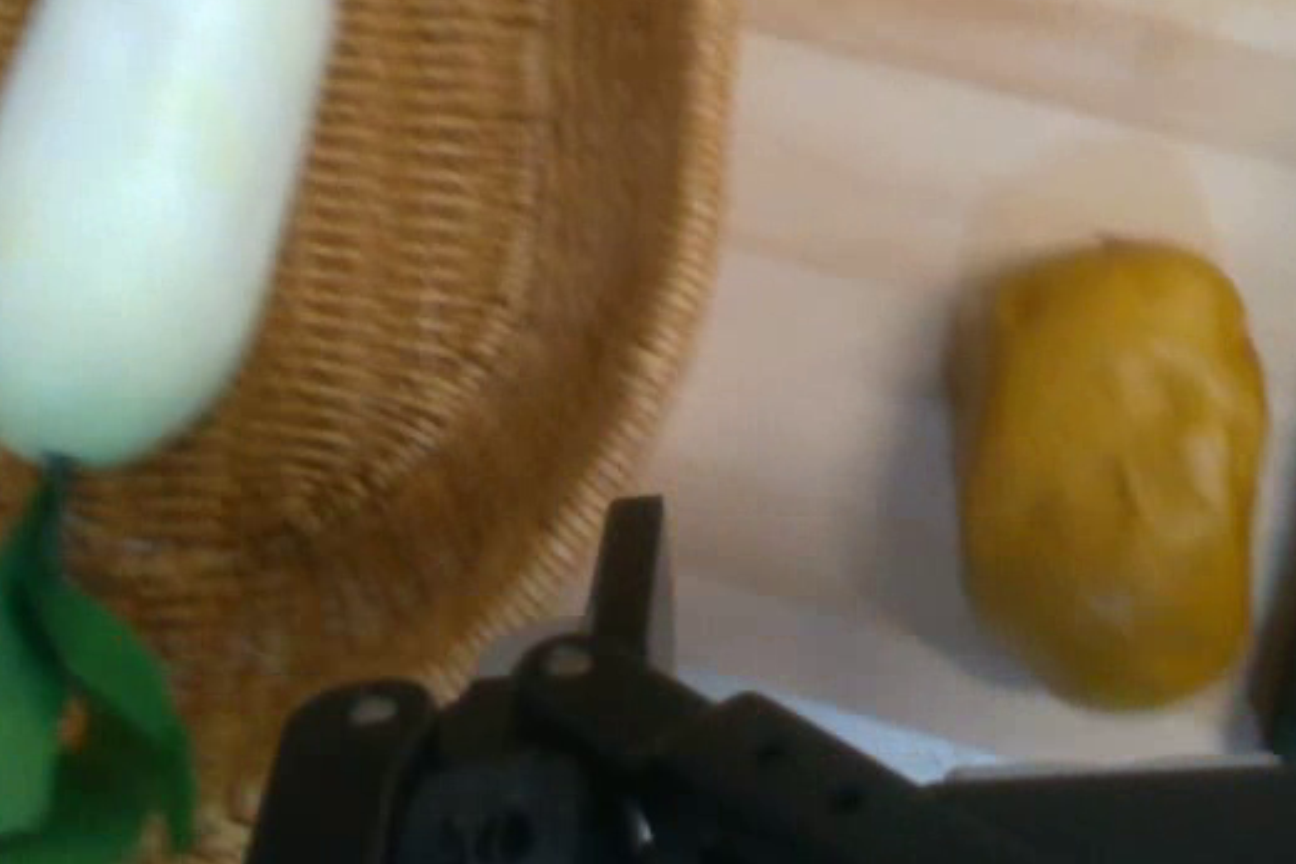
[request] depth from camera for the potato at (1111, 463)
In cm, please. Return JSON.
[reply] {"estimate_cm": 27.4}
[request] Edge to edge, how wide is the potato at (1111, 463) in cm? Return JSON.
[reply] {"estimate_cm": 5.5}
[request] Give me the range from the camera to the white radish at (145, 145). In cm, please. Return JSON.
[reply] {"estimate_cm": 27.4}
